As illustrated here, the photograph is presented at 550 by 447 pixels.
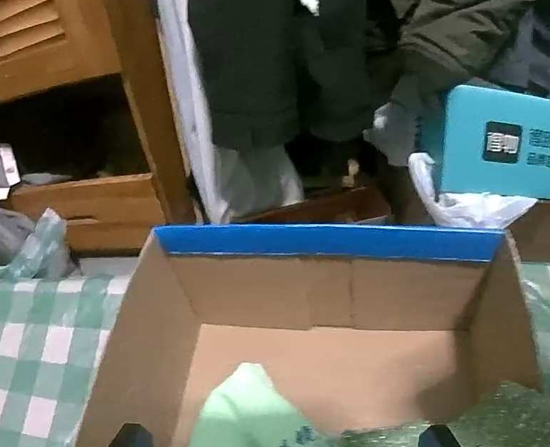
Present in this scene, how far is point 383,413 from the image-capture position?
0.28m

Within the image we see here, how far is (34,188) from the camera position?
80.4 centimetres

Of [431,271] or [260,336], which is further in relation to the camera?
[260,336]

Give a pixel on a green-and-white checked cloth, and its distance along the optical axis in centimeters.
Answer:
(2,362), 34.8 centimeters

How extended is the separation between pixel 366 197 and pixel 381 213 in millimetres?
60

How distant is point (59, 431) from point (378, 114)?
22.77 inches

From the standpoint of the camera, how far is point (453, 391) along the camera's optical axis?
0.28 metres

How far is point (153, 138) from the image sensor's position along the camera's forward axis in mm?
727

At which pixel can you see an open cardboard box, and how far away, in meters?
[326, 289], 0.298 meters

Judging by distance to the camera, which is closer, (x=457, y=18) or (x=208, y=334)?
(x=208, y=334)

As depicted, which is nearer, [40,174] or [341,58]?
[341,58]

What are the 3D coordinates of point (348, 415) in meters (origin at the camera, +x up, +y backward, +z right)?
(-0.134, -0.283, 0.052)

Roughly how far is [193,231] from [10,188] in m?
0.73

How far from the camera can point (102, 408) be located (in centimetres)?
20.5

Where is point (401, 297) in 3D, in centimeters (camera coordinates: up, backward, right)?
(-4.9, -29.1, 8.8)

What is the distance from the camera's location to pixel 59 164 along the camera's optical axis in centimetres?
90.5

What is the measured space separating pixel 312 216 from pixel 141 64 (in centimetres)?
40.2

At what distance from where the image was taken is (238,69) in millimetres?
515

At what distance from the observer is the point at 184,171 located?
0.83m
